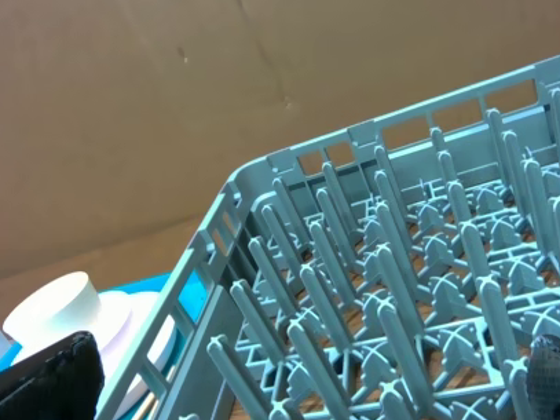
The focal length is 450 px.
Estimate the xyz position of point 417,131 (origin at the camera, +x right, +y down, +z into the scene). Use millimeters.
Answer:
(178, -101, 561)

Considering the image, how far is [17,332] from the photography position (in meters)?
0.397

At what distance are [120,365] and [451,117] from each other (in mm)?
459

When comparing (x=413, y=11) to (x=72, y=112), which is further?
(x=72, y=112)

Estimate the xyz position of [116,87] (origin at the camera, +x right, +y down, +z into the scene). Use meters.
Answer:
(-0.227, -0.171, 0.633)

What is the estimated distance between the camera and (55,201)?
0.771 metres

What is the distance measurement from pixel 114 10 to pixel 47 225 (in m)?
0.408

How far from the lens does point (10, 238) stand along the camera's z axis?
0.845 m

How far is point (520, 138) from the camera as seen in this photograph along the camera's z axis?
1.373 ft

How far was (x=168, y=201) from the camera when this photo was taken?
28.11 inches

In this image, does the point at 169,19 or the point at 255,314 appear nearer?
the point at 255,314

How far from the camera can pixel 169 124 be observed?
644 millimetres

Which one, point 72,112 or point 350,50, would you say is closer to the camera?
point 350,50

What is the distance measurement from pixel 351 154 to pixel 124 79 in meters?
0.343

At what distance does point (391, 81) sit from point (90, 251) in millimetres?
581

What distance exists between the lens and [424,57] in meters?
0.520

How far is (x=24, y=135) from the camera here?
2.345ft

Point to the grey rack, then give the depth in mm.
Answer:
(497, 265), 320 mm
